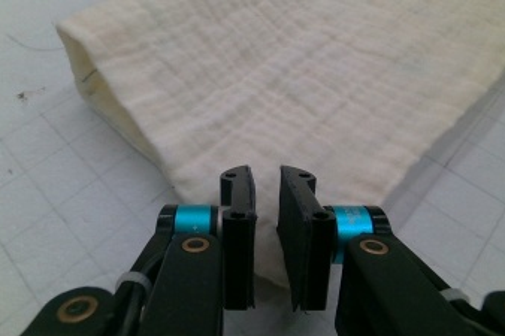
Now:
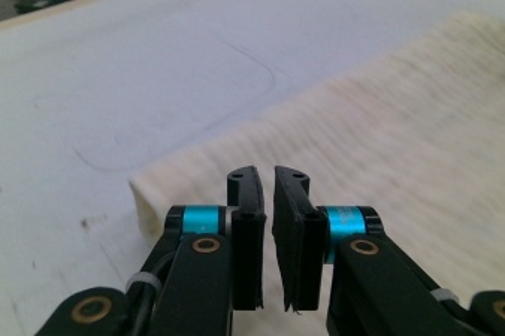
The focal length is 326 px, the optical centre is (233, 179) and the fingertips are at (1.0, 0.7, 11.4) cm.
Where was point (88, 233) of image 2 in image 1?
[27, 104]
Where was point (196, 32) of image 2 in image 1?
out of view
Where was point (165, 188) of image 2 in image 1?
[93, 29]
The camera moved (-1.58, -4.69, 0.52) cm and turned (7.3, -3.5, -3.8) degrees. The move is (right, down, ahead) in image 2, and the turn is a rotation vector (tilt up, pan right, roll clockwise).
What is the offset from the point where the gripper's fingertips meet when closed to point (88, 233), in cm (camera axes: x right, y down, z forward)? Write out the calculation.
Same point in image 1: (27, 104)
Lens distortion: small
Corrected for the turn = (27, 104) rotated by (-7.3, 3.5, 3.8) degrees = (62, 137)
Disparity in y = 137 - 233 = -96 px
Pixels from centre = 137 - 179 = -42 px
Depth = (focal length × move down - pixels from centre × move ahead) / disparity = (326 × (-4.69) - (-42) × 0.52) / (-96) = (-1528.94 - (-21.84)) / (-96) = -1507.1 / (-96) = 15.7 cm
Right of the camera = (x - centre x) × depth / focal length = (88 - 233) × 15.7 / 326 = -7.0 cm
Down from the camera = (y - centre y) × depth / focal length = (233 - 179) × 15.7 / 326 = 2.6 cm
From the fingertips = (right, down, depth) - fingertips = (-7.0, 2.6, 15.7) - (1.0, 0.7, 11.4) = (-8.0, 1.9, 4.3) cm
Would closing now pinch that exact spot? no
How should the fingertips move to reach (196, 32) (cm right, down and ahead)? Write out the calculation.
Same point in image 1: out of view, so can't triangulate
Estimated depth ≈ 28.0 cm
Right of the camera = (x - centre x) × depth / focal length = (196 - 233) × 28.0 / 326 = -3.2 cm
Down from the camera = (y - centre y) × depth / focal length = (32 - 179) × 28.0 / 326 = -12.6 cm
From the fingertips = (right, down, depth) - fingertips = (-3.2, -12.6, 28.0) - (1.0, 0.7, 11.4) = (-4.2, -13.3, 16.6) cm
Would closing now pinch that exact spot? no
